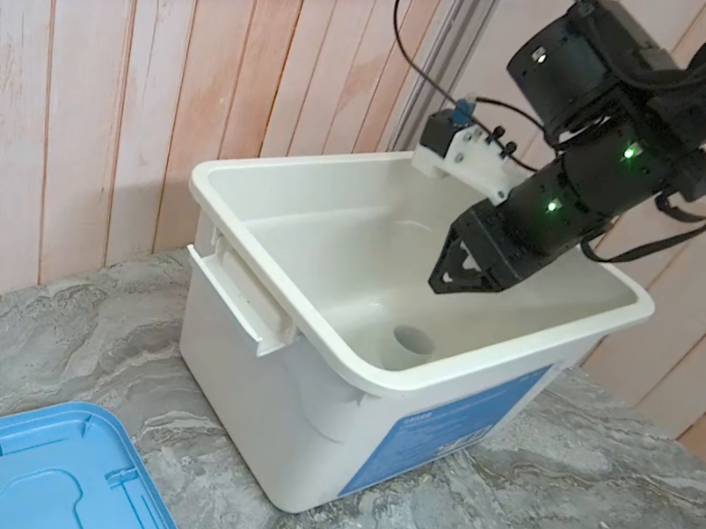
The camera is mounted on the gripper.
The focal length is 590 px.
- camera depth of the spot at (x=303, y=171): 540 mm
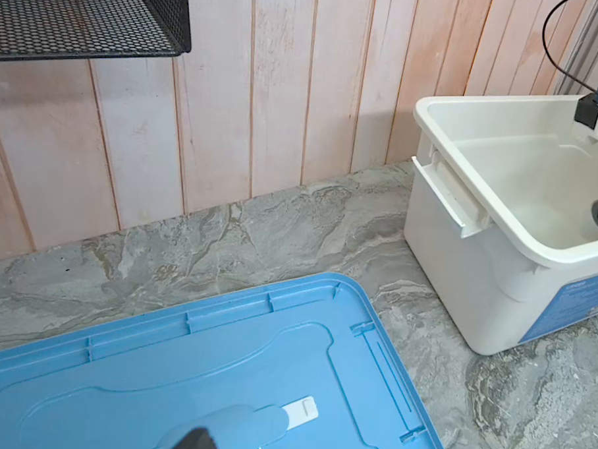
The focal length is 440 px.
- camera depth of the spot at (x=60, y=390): 407 mm
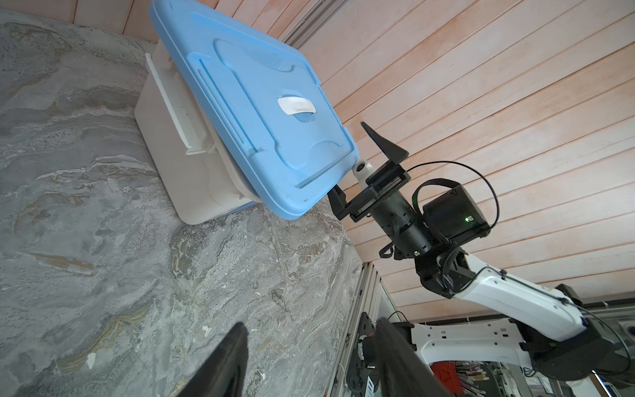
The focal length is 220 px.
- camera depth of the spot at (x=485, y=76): 553 mm
